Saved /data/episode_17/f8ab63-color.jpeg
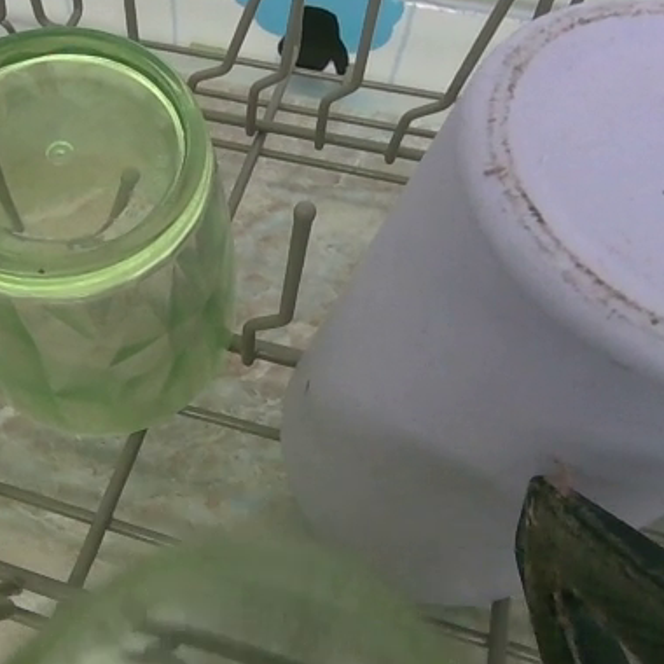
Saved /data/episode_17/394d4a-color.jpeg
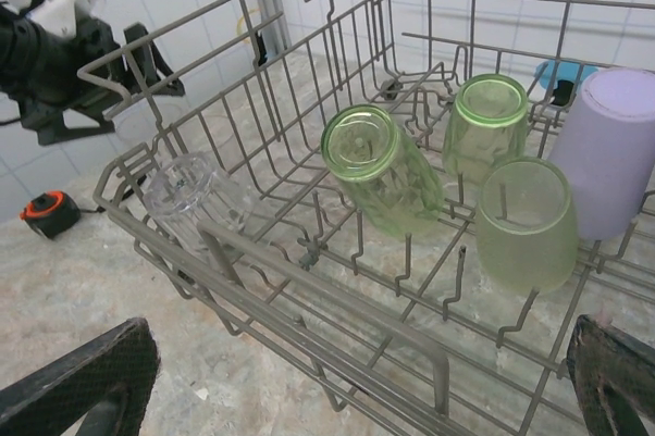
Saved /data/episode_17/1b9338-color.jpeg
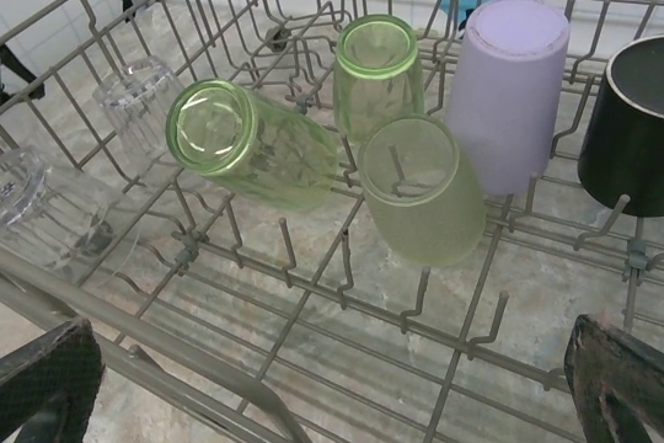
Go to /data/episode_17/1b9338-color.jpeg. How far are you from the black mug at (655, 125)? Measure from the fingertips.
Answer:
About 27.4 centimetres.
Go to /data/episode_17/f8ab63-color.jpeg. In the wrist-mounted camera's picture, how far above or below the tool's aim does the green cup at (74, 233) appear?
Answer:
1.9 centimetres up.
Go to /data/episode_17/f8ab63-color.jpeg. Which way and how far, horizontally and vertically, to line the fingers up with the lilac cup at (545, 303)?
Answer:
3.2 centimetres to the right, 3.6 centimetres up.
